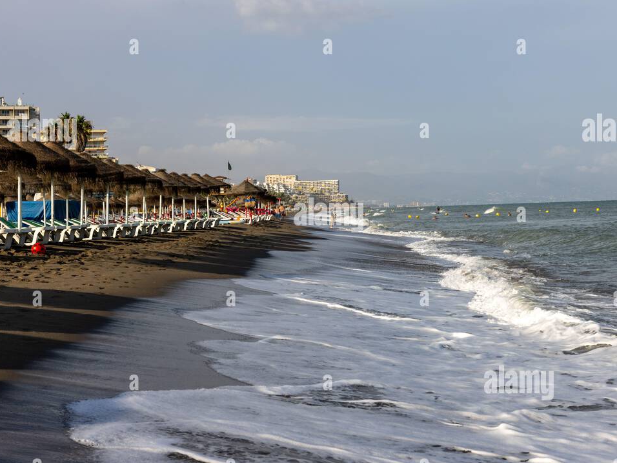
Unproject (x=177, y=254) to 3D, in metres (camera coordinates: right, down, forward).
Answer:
(-3.60, 0.62, 19.35)

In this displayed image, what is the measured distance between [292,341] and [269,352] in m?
0.74

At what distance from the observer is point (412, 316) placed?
35.2 ft

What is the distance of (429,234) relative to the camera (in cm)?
4797

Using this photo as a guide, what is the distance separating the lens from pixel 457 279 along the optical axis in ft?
57.1

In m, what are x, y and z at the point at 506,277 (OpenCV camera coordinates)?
(4.93, 1.16, 17.27)

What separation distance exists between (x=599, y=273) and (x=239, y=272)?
9.65 metres

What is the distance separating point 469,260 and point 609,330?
1498 centimetres

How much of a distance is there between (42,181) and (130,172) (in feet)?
20.2

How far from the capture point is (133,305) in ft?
31.1

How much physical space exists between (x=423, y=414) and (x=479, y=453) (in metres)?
0.93

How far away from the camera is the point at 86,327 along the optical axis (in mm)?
7607

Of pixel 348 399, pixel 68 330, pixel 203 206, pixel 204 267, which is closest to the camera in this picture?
pixel 348 399

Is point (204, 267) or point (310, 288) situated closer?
point (310, 288)

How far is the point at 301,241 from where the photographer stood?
33990 mm

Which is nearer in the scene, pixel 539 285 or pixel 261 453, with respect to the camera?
pixel 261 453

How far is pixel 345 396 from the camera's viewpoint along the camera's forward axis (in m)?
5.73

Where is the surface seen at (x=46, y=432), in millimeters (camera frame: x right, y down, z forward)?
(-1542, 1184, 4155)

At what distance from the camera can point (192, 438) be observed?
168 inches

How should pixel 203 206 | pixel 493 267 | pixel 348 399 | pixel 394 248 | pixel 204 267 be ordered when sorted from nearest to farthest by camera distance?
1. pixel 348 399
2. pixel 204 267
3. pixel 493 267
4. pixel 394 248
5. pixel 203 206

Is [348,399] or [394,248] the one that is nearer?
[348,399]

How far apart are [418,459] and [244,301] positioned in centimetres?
723

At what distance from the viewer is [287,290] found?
13.2 meters
